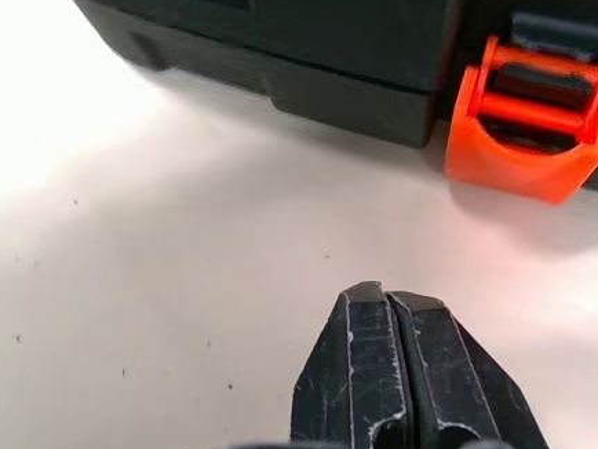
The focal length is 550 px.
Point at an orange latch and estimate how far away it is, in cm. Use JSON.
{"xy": [517, 165], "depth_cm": 10.4}
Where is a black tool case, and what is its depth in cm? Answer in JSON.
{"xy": [361, 46], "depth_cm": 9.9}
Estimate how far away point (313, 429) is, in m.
0.07
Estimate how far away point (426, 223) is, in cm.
12.8
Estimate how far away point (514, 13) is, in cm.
9.5
